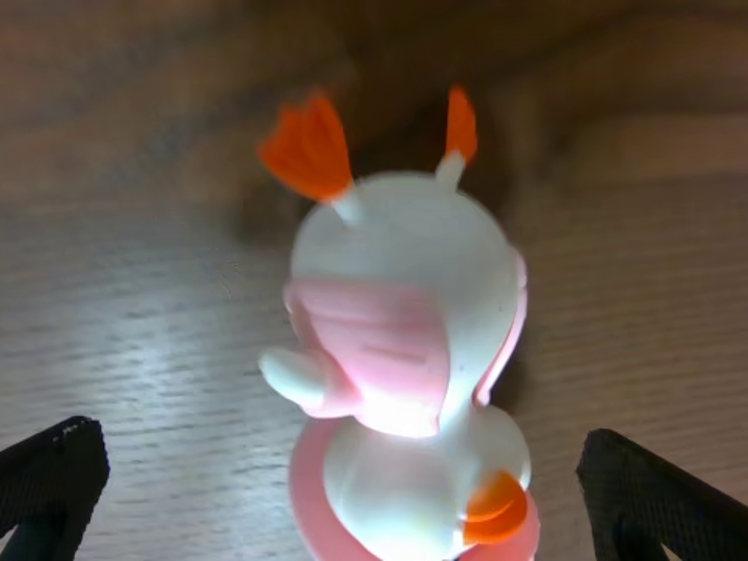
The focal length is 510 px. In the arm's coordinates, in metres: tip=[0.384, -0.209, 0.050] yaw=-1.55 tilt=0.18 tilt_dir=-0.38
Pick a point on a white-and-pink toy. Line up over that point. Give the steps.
White-and-pink toy: at (407, 289)
Where the gripper would land: (332, 420)
Offset right in the picture ≈ 0.015 m
Offset up in the picture ≈ 0.030 m
Picture right, in the arm's axes = (cos(yaw), sin(yaw)) = (cos(-1.55), sin(-1.55)) = (0.021, -1.000)
Picture up, in the arm's axes = (-sin(yaw), cos(yaw)) = (1.000, 0.021)
Move = offset right × picture right + offset up × picture up = 0.015 × (0.021, -1.000) + 0.030 × (1.000, 0.021) = (0.030, -0.014) m
New position = tip + move = (0.384, -0.209) + (0.030, -0.014) = (0.414, -0.223) m
Distance to move = √(0.030² + (-0.014)²) = 0.033 m
Already lined up (within 0.02 m)? 0.033 ≥ 0.02, so no
